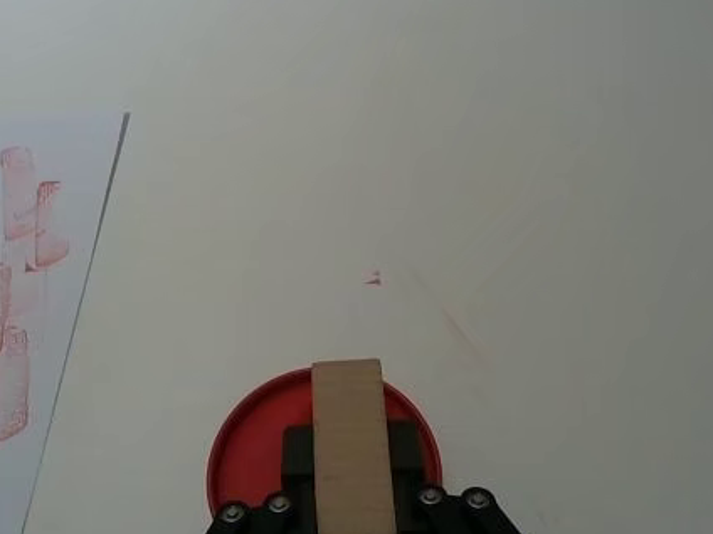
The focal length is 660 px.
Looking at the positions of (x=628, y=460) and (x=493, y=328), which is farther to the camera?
(x=493, y=328)

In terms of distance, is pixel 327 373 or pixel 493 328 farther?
pixel 493 328

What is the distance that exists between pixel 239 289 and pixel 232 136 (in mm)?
75

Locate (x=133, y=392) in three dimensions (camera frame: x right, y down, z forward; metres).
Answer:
(-0.076, 0.043, 0.221)

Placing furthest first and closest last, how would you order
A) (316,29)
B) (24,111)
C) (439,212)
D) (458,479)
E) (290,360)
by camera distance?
(316,29)
(24,111)
(439,212)
(290,360)
(458,479)

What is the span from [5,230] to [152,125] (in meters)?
0.075

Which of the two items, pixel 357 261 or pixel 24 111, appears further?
pixel 24 111

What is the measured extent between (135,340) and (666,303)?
190 mm

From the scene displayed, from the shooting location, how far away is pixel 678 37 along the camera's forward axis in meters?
0.312

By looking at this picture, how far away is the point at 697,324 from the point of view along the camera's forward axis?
238mm

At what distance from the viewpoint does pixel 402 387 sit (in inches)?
8.80

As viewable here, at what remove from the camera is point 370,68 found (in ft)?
0.992

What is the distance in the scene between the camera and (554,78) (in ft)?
0.978

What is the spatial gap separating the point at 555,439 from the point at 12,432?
17.6 cm

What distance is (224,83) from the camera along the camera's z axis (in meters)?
0.298

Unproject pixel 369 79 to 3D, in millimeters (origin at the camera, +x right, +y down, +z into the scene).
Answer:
(5, -84, 298)

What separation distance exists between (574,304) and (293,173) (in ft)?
0.393

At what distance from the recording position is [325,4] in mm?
328

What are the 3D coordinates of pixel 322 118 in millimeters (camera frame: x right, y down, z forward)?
(-15, -64, 286)

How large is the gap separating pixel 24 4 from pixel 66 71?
62 mm

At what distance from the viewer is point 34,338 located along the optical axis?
0.748ft

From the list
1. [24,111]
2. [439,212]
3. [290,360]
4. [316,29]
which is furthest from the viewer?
[316,29]

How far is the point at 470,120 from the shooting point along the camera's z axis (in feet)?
0.937
